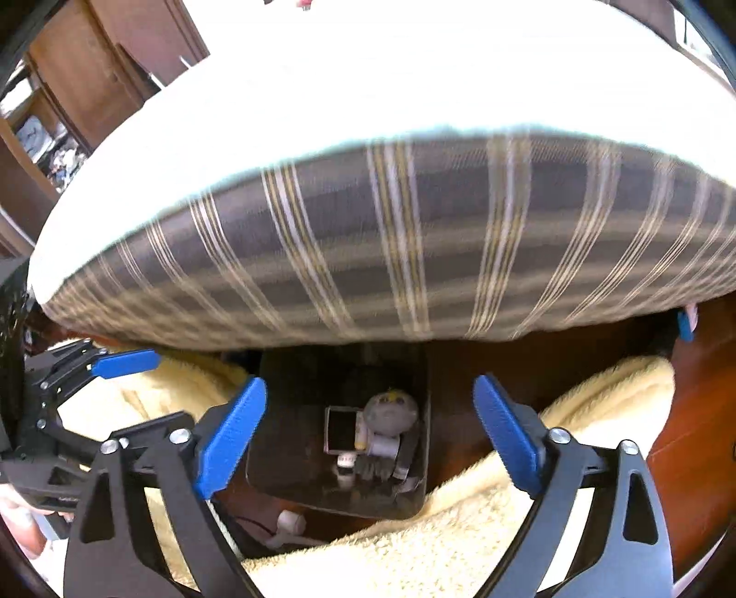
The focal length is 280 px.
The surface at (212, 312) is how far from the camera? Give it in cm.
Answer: 16.0 centimetres
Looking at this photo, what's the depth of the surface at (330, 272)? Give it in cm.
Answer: 11.9 centimetres
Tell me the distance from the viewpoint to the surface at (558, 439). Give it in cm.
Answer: 6.3 centimetres
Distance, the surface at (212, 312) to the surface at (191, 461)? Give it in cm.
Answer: 11.6 centimetres
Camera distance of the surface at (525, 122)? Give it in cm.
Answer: 6.2 centimetres
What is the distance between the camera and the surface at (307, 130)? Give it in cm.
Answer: 7.8 centimetres
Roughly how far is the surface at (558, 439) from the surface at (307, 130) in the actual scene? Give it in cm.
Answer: 12.3 centimetres
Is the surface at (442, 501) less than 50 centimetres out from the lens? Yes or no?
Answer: yes
